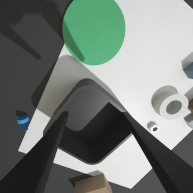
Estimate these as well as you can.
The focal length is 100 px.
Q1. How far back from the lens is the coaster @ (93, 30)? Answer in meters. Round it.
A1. 0.16

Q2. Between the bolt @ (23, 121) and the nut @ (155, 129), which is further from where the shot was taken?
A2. nut

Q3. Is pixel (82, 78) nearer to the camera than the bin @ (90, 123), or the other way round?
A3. pixel (82, 78)

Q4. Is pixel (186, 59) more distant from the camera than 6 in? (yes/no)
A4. yes

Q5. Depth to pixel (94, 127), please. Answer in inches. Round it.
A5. 9

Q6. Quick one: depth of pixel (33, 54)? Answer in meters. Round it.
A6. 0.17

